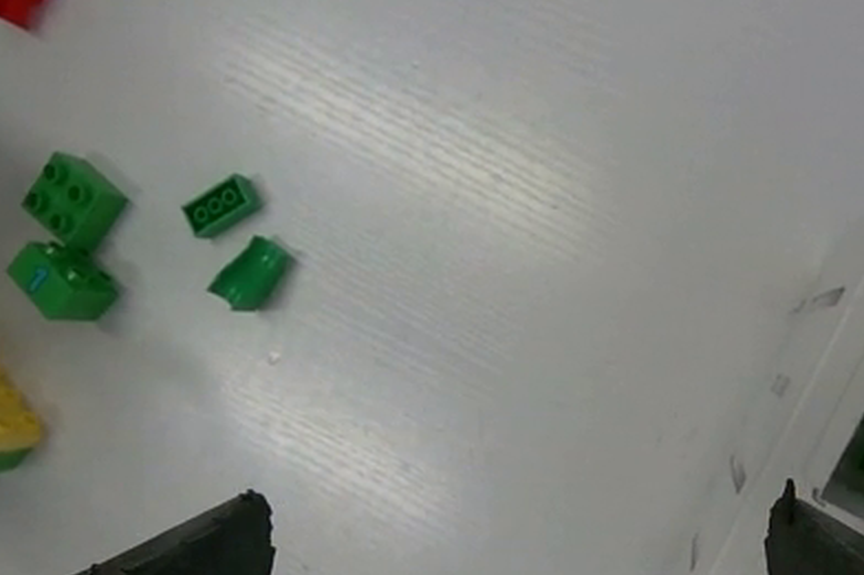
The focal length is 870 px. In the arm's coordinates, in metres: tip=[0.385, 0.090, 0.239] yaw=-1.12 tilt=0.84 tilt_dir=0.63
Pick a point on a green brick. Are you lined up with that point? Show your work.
Green brick: pixel (71, 201)
Spot straight below the gripper: (642, 424)
Gap right in the picture: about -0.258 m
Gap up in the picture: about 0.100 m
Picture right, in the arm's axes = (cos(yaw), sin(yaw)) = (cos(-1.12), sin(-1.12)) = (0.436, -0.900)
Picture up, in the arm's axes = (-sin(yaw), cos(yaw)) = (0.900, 0.436)
Move = gap right * picture right + gap up * picture up = -0.258 * (0.436, -0.900) + 0.100 * (0.900, 0.436) = (-0.022, 0.276) m
New position = tip + move = (0.385, 0.090) + (-0.022, 0.276) = (0.363, 0.366) m
Distance to move = sqrt((-0.022)^2 + 0.276^2) = 0.277 m
Lined up (within 0.02 m)? 0.277 >= 0.02, so no
